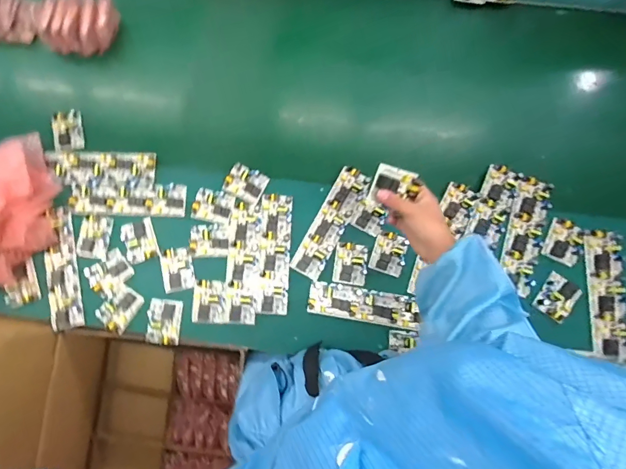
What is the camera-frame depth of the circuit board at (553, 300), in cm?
73.9
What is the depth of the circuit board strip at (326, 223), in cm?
78.3
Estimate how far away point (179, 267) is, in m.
0.78
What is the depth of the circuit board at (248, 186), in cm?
80.2
